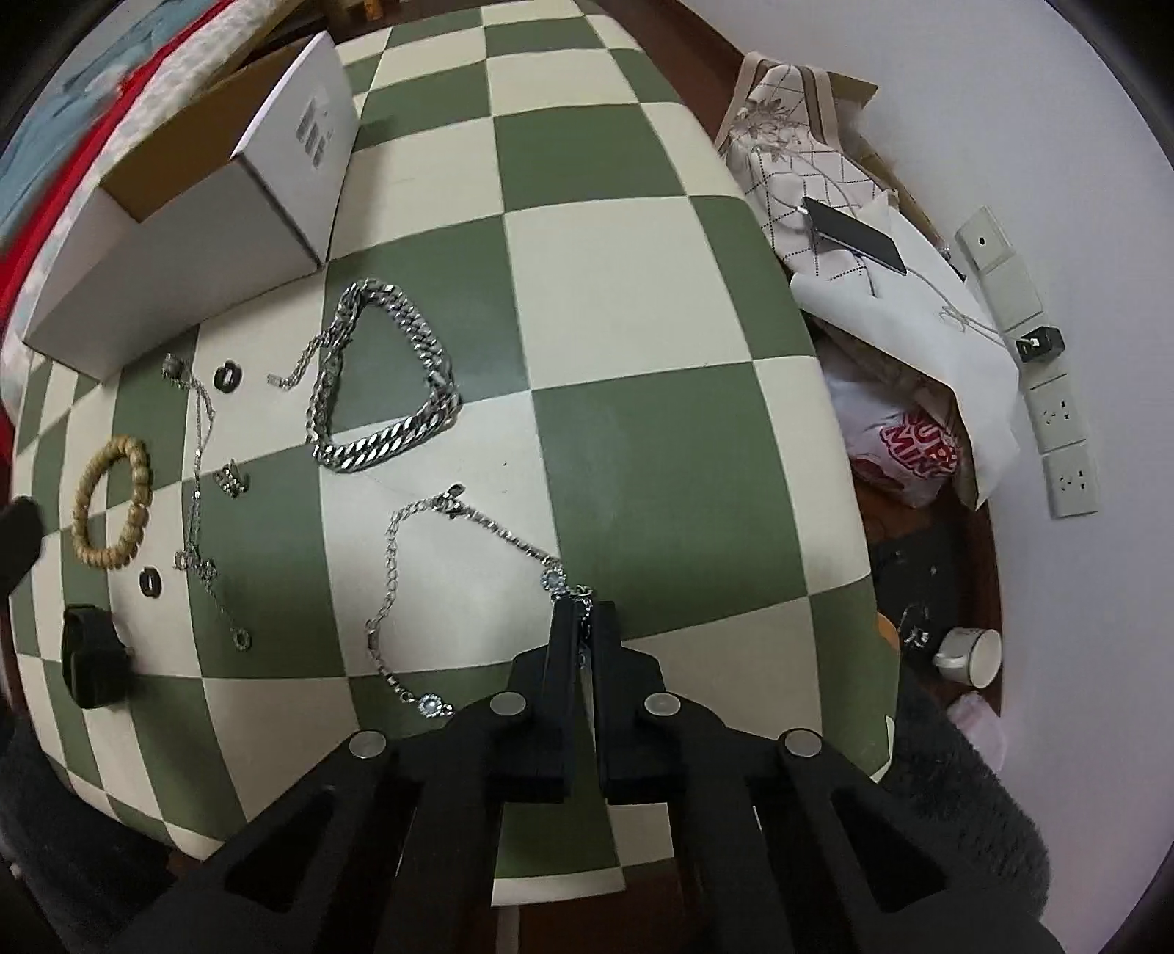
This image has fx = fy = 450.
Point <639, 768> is 5.5 cm above the tabletop.
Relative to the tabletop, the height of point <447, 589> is 0.0 cm.
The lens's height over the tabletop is 12.8 cm.
